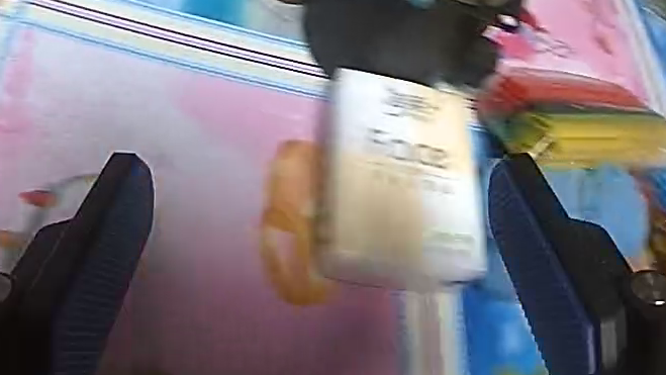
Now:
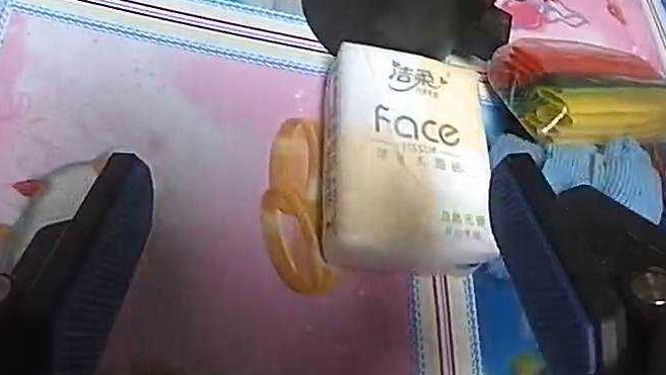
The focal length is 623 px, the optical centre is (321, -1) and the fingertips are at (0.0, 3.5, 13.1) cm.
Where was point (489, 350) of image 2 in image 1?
[475, 364]
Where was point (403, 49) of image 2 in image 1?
[397, 75]
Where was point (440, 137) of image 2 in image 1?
[431, 161]
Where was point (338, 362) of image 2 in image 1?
[329, 372]
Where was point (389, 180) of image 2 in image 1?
[382, 200]
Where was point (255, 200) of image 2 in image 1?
[253, 216]
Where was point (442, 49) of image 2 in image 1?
[433, 76]
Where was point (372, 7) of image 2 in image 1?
[369, 35]
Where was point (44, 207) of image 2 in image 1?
[51, 216]
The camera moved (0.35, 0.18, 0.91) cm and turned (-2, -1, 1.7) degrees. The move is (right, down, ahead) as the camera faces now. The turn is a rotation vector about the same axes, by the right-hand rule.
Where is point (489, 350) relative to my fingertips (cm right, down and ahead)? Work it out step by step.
In image 1: (475, 364)
Lens distortion: too large to triangulate
Depth by eye ~ 15.9 cm
Right of the camera ~ 5.0 cm
Down from the camera ~ 10.4 cm
From the fingertips = (right, down, depth) - fingertips = (5.0, 10.4, 15.9) - (0.0, 3.5, 13.1) = (5.0, 6.9, 2.8) cm
Would closing now pinch that exact spot? no
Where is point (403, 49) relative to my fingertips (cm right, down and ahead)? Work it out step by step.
In image 1: (397, 75)
Lens distortion: small
Corrected for the turn = (397, 75) rotated by (2, 1, -1.7) degrees = (410, 51)
Shift in x = 410 - 403 = 7 px, too small to triangulate
Depth by eye ~ 19.9 cm
Right of the camera = (x - centre x) * depth / focal length = (403 - 321) * 19.9 / 623 = 2.6 cm
Down from the camera = (y - centre y) * depth / focal length = (49 - (-1)) * 19.9 / 623 = 1.6 cm
From the fingertips = (right, down, depth) - fingertips = (2.6, 1.6, 19.9) - (0.0, 3.5, 13.1) = (2.6, -1.9, 6.8) cm
Would closing now pinch that exact spot? no
